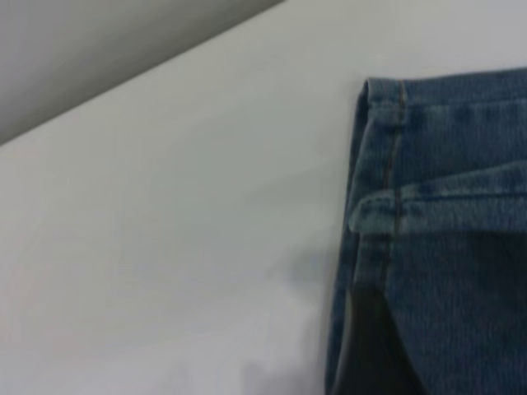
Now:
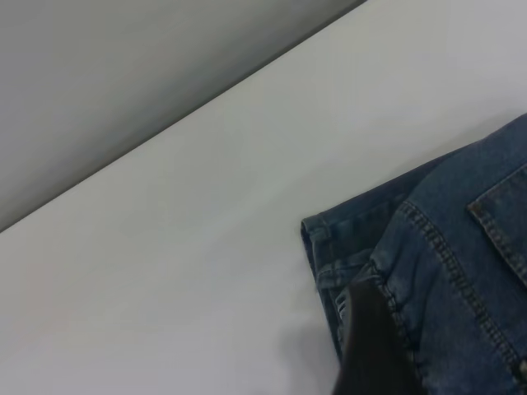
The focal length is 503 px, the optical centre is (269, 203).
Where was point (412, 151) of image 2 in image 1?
out of view
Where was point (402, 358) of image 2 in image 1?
on the gripper
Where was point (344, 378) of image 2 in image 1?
on the gripper
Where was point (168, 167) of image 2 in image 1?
out of view
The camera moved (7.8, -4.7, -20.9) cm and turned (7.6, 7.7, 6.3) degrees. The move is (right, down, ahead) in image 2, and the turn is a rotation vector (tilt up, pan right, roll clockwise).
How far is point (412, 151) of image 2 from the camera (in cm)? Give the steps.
Same point in image 1: out of view, so can't triangulate
Depth by eye ≈ 41.0 cm
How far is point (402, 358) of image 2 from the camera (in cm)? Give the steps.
Same point in image 1: it moves with the camera, so can't triangulate
Depth by eye ≈ 9.2 cm
